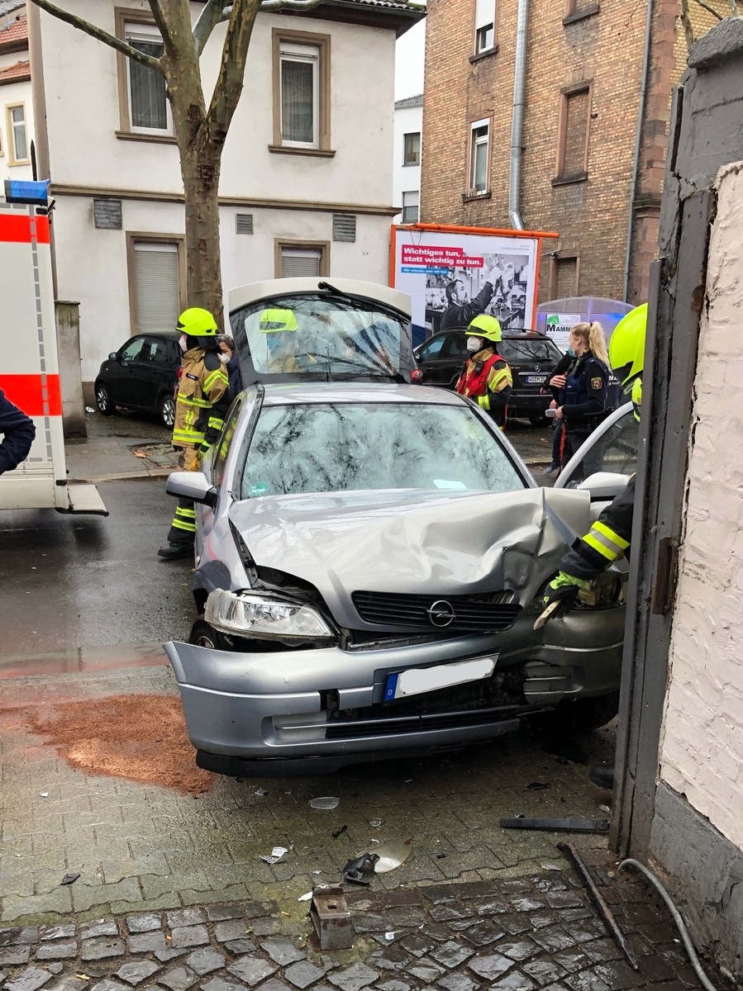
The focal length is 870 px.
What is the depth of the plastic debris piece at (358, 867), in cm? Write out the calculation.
Edges: (366, 852), (357, 885)
True span ≈ 12.2 cm
Span in the image = √((366 − 357)² + (885 − 852)²) = 34 px
Depth = focal length × true span / span in the image = 870 × 12.2 / 34 = 312.2 cm
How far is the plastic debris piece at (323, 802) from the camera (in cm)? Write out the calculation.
Edges: (308, 803), (339, 803)
True span ≈ 12.6 cm
Span in the image = 339 − 308 = 31 px
Depth = focal length × true span / span in the image = 870 × 12.6 / 31 = 353.6 cm
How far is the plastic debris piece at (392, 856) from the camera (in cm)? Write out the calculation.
Edges: (373, 853), (411, 844)
True span ≈ 14.1 cm
Span in the image = √((411 − 373)² + (853 − 844)²) = 39 px
Depth = focal length × true span / span in the image = 870 × 14.1 / 39 = 314.5 cm
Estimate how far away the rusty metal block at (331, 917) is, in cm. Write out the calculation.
Edges: (326, 885), (335, 950)
True span ≈ 20.3 cm
Span in the image = √((335 − 326)² + (950 − 885)²) = 66 px
Depth = focal length × true span / span in the image = 870 × 20.3 / 66 = 267.6 cm
